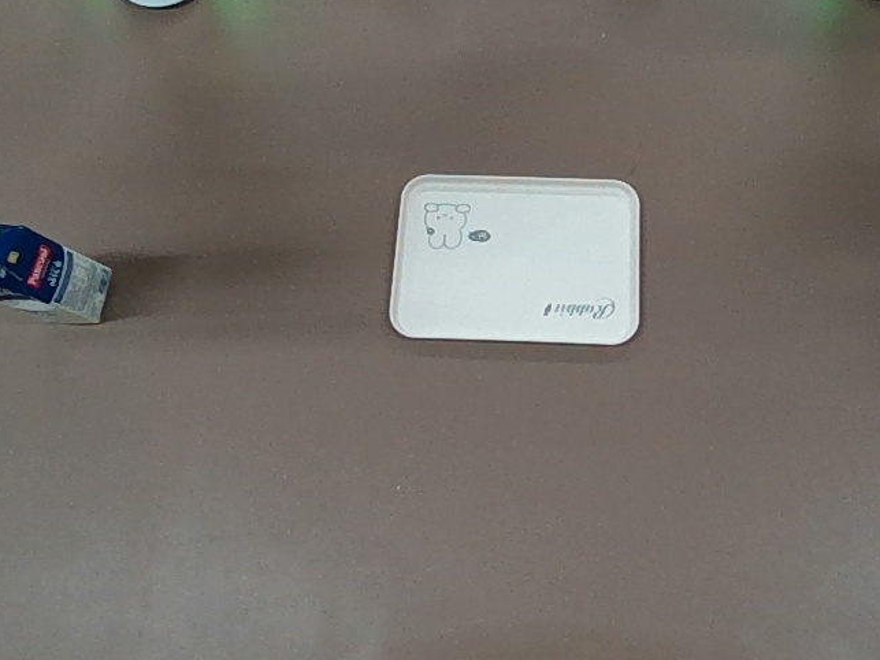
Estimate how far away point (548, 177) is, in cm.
117.5
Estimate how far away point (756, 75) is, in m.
1.224
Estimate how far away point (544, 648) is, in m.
0.973
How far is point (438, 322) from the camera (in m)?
1.110
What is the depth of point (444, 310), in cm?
111.4
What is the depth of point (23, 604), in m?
1.008
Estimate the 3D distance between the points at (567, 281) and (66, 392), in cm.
62.4
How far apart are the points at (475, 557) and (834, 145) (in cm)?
69.3
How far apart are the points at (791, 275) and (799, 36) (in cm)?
35.9
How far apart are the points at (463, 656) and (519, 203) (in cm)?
54.2
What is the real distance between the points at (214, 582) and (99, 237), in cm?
46.7
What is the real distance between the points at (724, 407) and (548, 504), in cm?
23.8
